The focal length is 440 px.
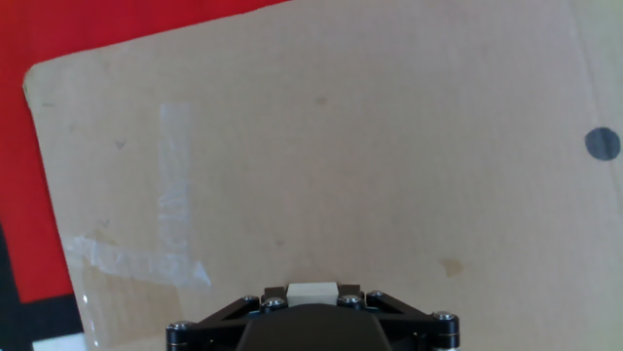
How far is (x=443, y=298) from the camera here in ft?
0.856

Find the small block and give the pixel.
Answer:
(311,291)

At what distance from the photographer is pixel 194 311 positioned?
0.863 feet

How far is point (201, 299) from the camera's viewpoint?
0.863 ft
